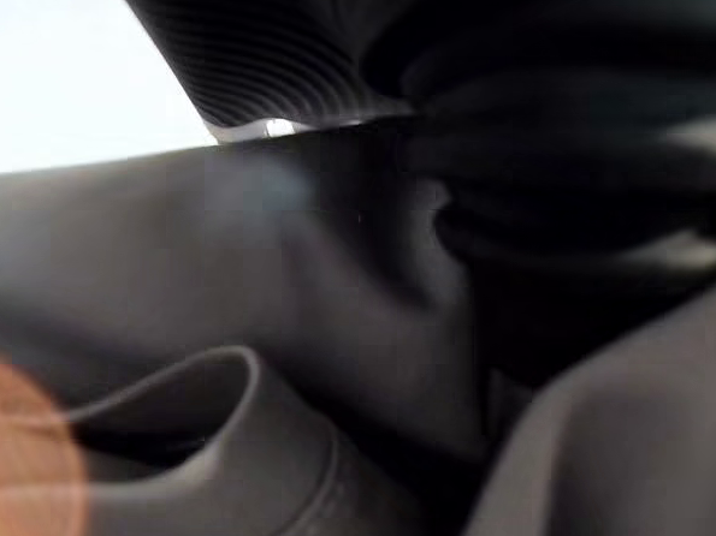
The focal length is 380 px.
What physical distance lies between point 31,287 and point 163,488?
5.8cm

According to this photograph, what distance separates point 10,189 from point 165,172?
36 millimetres

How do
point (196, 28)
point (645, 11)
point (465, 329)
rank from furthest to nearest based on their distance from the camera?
1. point (196, 28)
2. point (465, 329)
3. point (645, 11)

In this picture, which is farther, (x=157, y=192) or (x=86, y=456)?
(x=157, y=192)

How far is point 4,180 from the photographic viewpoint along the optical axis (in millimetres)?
94

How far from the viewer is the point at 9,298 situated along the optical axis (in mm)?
82

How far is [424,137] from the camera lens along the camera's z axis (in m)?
0.075

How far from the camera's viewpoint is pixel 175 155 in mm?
97

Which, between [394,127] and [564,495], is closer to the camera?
[564,495]

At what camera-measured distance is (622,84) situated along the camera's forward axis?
5.5 centimetres

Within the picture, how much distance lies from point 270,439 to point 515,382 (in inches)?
1.79

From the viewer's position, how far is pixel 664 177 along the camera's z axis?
7.7cm

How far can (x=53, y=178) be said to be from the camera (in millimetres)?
94

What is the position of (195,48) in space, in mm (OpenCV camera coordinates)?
(-58, -78, 140)

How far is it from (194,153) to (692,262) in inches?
4.58

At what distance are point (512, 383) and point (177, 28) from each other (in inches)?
5.88

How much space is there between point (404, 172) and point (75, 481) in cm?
8.2

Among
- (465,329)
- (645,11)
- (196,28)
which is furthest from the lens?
(196,28)

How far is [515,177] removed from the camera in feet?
0.203

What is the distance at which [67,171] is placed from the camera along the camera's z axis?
95mm

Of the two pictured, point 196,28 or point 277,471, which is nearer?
point 277,471

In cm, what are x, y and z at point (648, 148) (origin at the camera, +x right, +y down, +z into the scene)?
(4.2, -1.7, 5.5)

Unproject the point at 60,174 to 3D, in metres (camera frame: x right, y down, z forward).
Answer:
(-0.072, -0.022, 0.094)
